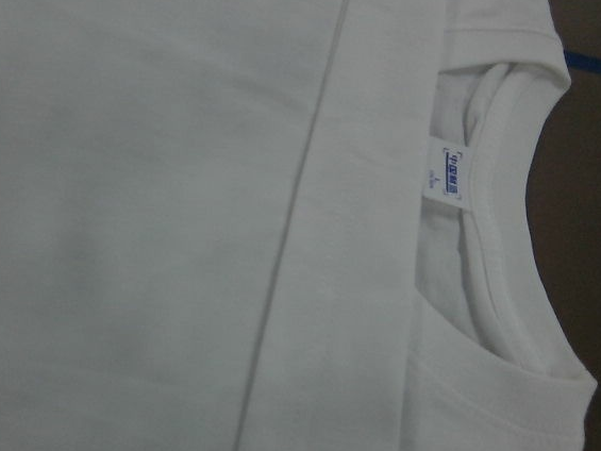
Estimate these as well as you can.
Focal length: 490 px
The depth gap between the point at column 50, row 74 and the farther point at column 465, row 13 is 6.2 centimetres.
The distance between the lens and the point at column 569, row 344 is 20.4 centimetres.
The range from the camera to the point at column 20, row 331 is 15.4 centimetres.
The point at column 307, row 66 has a depth from the camera of 21.3 centimetres.
A straight line from the point at column 569, row 344 to the point at column 465, row 13 would be 16.2 centimetres long.
The distance between the lens and the point at column 77, row 404 is 15.1 centimetres.
distance from the point at column 307, row 66 to the point at column 77, row 404 is roughly 15.6 centimetres
From the lens, the point at column 373, row 243 is about 19.4 centimetres away.
